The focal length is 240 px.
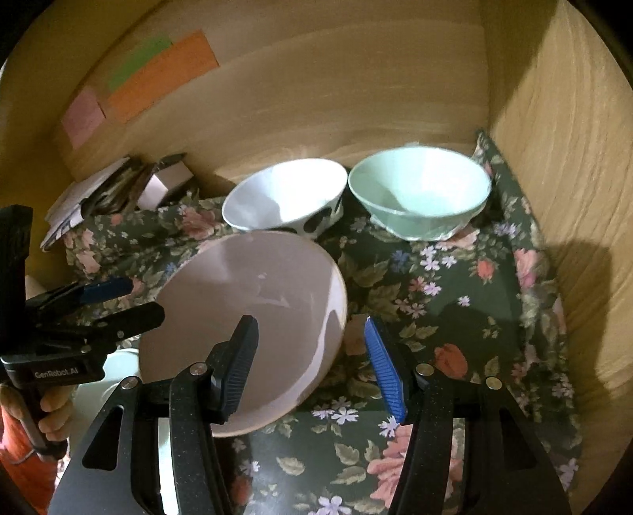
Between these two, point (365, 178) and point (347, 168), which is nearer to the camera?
point (365, 178)

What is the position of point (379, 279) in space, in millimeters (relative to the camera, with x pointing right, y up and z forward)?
(59, -14, 202)

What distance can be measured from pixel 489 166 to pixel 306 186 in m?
0.228

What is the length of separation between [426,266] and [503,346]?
0.317 ft

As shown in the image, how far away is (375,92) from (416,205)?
0.463 ft

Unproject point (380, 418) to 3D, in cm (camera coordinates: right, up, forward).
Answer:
(4.4, -9.8, 12.7)

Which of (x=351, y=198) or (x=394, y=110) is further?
(x=351, y=198)

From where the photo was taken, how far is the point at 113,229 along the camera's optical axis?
0.885 ft

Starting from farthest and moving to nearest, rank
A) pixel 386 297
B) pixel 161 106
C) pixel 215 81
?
pixel 161 106 > pixel 215 81 > pixel 386 297

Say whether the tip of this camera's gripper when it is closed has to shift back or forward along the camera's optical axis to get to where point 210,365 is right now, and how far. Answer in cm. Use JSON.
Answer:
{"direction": "back", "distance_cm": 5.3}

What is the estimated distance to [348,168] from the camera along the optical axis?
12.07 inches

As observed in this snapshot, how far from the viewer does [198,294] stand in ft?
0.655

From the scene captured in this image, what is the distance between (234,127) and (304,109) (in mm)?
97

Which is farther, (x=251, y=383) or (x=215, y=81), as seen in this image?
(x=215, y=81)

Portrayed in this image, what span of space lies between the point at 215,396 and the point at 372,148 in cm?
30.5

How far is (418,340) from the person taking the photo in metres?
0.159

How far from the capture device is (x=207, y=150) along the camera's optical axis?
1.012ft

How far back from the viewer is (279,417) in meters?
0.097

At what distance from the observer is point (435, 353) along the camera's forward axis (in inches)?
5.81

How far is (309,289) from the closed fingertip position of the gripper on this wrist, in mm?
51

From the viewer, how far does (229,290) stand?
209 millimetres

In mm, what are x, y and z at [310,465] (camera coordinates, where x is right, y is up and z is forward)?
(0, -125, 112)

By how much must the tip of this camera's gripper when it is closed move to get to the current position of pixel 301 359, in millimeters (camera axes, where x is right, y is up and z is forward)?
(-7, -33, 38)

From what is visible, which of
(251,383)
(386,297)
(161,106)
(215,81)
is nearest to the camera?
(251,383)

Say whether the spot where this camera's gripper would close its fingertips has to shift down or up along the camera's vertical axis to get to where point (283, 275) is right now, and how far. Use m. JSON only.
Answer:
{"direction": "up", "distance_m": 0.027}

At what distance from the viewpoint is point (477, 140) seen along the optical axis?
0.228 meters

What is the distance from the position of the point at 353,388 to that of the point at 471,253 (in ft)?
0.507
